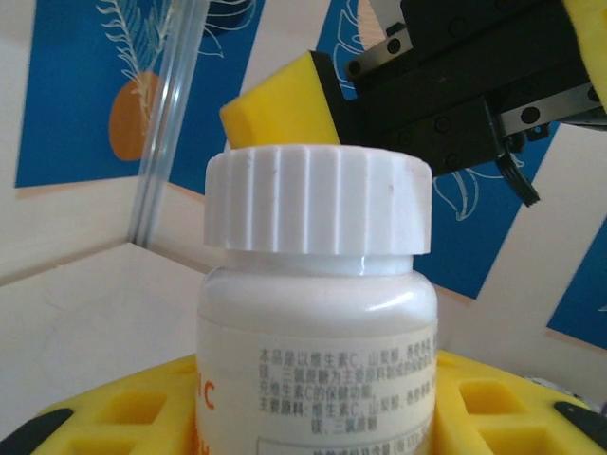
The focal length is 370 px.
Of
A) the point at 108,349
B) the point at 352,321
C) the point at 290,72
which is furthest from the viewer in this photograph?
the point at 108,349

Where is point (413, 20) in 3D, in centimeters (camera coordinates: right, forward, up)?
(4.0, 13.6, 7.6)

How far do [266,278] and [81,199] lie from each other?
64.2 centimetres

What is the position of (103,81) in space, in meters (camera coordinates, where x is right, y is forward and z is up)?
(-0.299, 0.551, 0.216)

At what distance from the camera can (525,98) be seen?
134 millimetres

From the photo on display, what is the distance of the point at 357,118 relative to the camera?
0.526ft

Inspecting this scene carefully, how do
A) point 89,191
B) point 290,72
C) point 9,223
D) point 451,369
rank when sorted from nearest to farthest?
1. point 451,369
2. point 290,72
3. point 9,223
4. point 89,191

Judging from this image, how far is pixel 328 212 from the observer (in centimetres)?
5.2

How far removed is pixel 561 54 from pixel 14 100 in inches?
21.14

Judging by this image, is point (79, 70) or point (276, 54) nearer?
point (79, 70)

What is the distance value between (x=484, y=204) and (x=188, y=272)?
1.754 ft

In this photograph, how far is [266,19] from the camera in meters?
0.650

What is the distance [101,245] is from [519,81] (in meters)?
0.710

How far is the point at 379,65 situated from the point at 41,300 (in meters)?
0.520

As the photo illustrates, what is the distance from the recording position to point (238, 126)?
0.353ft

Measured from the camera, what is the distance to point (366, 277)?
0.181ft

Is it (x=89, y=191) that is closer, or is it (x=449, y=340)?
(x=89, y=191)

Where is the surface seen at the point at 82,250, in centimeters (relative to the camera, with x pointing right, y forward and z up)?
(-38.0, 63.6, -4.1)

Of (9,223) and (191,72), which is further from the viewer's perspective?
(191,72)

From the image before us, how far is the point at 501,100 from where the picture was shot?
0.139 meters

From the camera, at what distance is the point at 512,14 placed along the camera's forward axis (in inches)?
4.71

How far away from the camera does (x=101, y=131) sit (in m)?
0.583

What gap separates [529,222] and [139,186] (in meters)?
0.708
